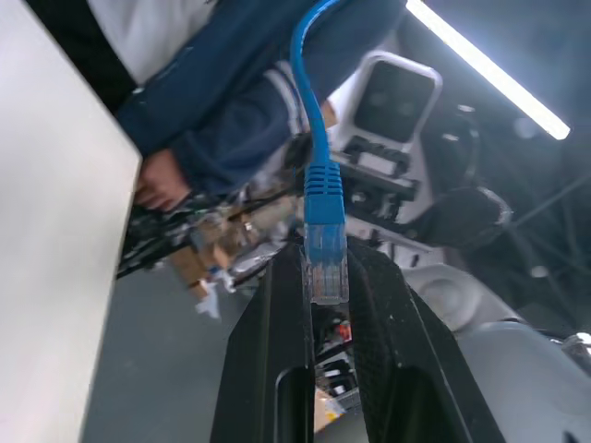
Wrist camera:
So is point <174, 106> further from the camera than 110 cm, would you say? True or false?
False.
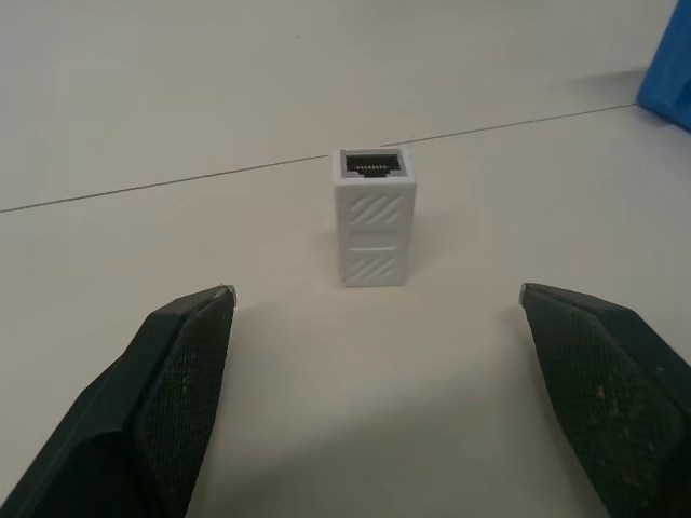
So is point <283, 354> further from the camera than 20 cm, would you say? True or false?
False.
